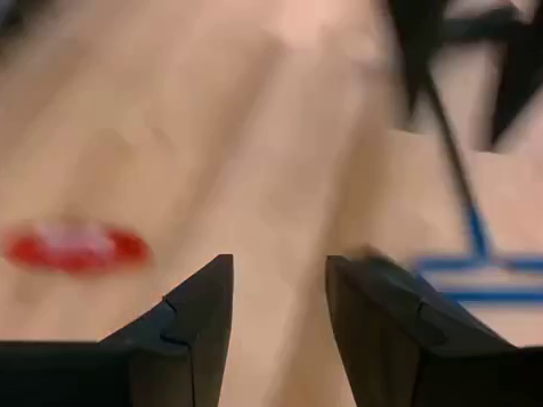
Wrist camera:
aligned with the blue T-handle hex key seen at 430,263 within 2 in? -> No.
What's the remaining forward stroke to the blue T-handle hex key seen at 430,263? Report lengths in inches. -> ~4.1 in.
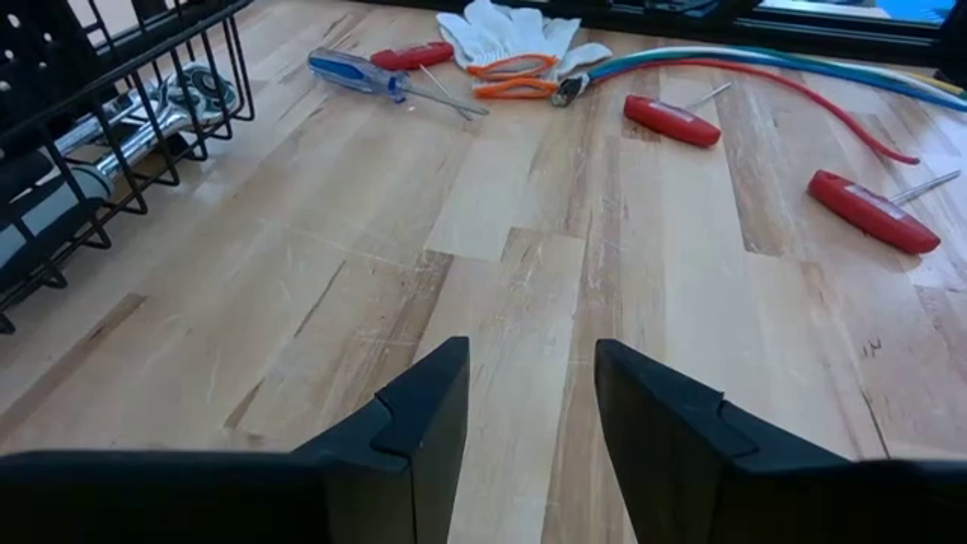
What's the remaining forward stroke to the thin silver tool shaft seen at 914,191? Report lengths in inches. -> ~9.6 in.
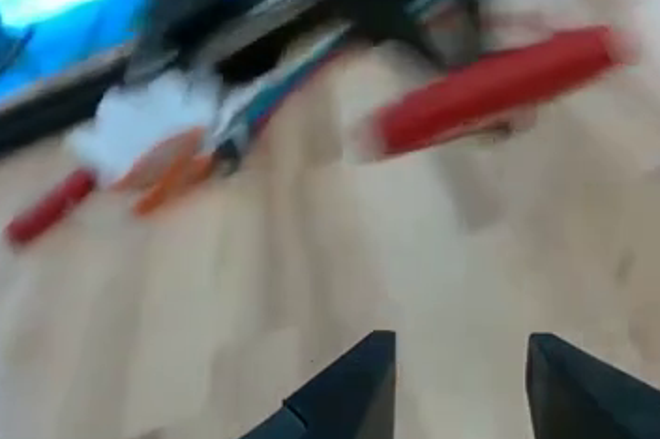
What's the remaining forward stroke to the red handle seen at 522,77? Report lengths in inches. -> ~3.1 in.
